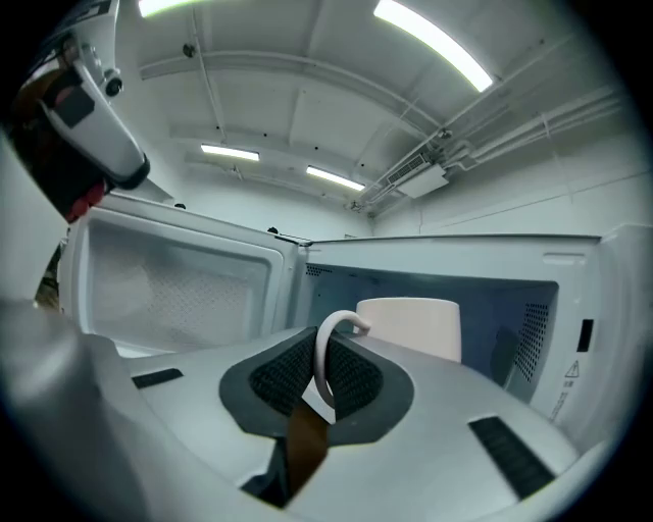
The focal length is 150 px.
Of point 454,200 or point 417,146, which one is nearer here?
point 417,146

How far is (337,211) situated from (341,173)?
1.291 meters

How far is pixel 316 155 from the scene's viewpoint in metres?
2.855

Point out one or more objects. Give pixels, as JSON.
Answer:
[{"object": "pale cup", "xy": [408, 327]}]

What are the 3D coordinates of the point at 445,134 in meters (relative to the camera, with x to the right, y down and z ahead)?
(1.474, -1.517, 1.292)

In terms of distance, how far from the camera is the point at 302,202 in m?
4.010

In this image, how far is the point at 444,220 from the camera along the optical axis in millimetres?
2339

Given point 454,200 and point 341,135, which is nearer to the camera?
point 454,200

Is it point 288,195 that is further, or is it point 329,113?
point 288,195

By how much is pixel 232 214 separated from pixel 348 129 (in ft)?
10.676

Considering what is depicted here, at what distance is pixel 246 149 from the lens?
101.96 inches

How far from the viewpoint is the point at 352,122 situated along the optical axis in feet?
6.874

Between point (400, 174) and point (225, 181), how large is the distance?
163.62 inches

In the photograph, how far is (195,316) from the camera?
0.160 metres

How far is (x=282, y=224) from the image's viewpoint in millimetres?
3845

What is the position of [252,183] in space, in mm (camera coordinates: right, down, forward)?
(-1931, -1987, 3653)

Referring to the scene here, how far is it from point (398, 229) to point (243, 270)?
12.696 ft

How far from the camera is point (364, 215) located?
4528mm
